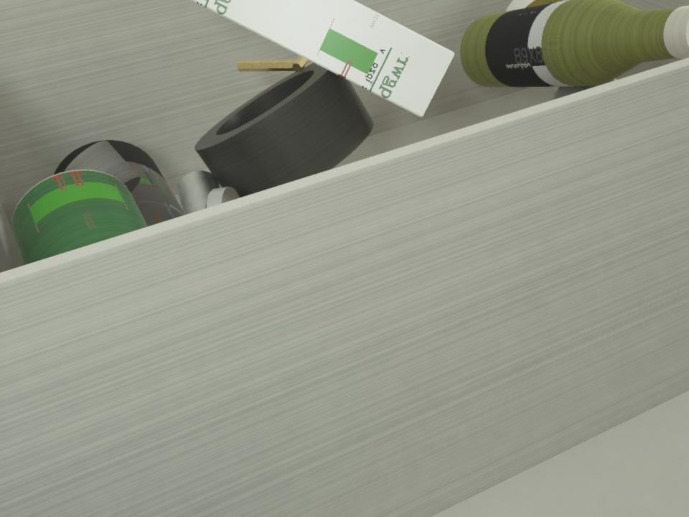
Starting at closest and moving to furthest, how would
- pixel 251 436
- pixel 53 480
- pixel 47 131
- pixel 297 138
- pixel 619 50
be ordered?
pixel 53 480 → pixel 251 436 → pixel 297 138 → pixel 619 50 → pixel 47 131

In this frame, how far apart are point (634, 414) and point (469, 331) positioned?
0.168 meters

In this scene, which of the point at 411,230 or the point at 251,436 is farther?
the point at 251,436

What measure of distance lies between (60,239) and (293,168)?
146 millimetres

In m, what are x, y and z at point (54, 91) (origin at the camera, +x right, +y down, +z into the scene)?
(-0.227, -0.131, 0.584)

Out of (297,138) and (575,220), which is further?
(297,138)

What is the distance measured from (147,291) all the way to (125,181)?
245mm

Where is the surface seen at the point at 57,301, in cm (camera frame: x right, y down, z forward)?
(-8.9, 1.3, 23.2)

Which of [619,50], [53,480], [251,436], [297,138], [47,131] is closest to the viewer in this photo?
[53,480]

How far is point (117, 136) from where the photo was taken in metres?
0.625

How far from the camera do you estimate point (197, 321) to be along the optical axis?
260 mm

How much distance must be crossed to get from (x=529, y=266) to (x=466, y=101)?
47.6 cm

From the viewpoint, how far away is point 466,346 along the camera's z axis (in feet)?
1.094

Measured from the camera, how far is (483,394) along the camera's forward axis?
1.176 feet

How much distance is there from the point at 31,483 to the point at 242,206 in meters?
0.126

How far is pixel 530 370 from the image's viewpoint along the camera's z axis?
0.365 m

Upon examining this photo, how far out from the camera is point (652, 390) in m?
0.430

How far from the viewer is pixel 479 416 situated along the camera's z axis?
367 mm

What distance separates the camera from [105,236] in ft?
1.184

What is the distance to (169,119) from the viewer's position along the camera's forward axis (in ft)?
2.092

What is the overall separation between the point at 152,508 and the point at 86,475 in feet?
0.119

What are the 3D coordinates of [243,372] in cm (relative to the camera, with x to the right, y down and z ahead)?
(-3.8, 4.3, 28.2)
